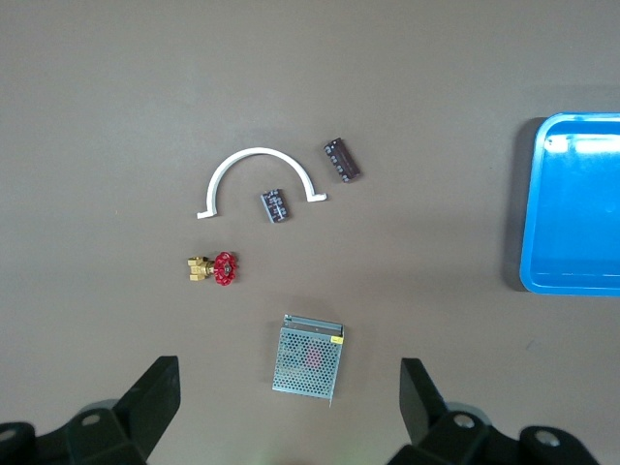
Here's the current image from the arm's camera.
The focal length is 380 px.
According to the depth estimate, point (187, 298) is 0.624 meters from the camera.
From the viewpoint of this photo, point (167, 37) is 0.555 meters away.
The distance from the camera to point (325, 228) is 0.592 meters.
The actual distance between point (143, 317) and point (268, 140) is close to 0.363 meters.
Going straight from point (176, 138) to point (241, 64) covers 0.149 meters.
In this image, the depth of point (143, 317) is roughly 0.633 meters.
